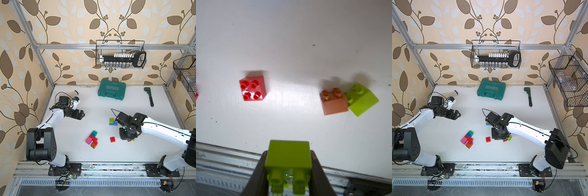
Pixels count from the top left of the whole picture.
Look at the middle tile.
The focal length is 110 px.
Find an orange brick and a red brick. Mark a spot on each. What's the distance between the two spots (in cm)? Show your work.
Orange brick: pixel (334, 101), depth ≈ 14.3 cm
Red brick: pixel (252, 88), depth ≈ 16.1 cm
Gap in the image plane ≈ 11.4 cm
Depth gap = 16.1 - 14.3 = 1.8 cm
Distance = sqrt(gap in the image plane^2 + depth gap^2) = sqrt(11.4^2 + 1.8^2) = 11.5 cm
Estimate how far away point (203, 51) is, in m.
0.169
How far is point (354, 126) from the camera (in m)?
0.188
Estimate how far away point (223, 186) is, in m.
0.272
